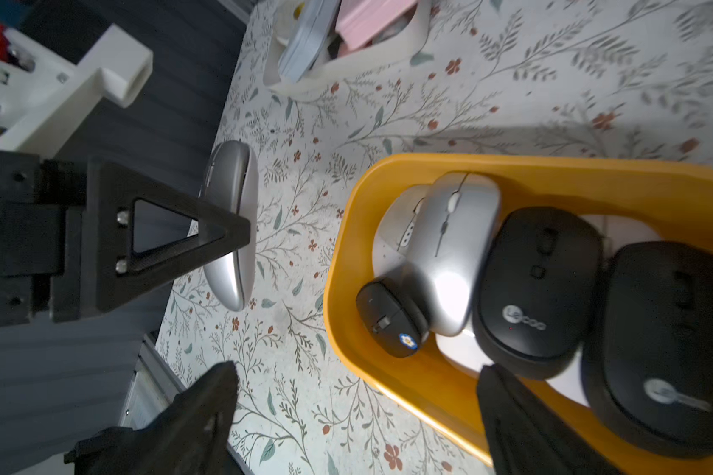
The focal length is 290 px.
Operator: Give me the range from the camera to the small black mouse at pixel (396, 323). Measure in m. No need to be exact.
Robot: 0.19 m
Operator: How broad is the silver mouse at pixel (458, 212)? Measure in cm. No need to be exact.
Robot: 5 cm
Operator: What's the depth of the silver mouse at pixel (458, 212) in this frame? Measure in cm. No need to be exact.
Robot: 20 cm
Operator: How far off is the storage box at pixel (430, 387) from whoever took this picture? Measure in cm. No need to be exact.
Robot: 21 cm
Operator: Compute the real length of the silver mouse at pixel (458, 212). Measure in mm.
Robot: 100 mm
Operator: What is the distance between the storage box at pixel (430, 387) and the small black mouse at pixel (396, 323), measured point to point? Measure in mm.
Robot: 56 mm
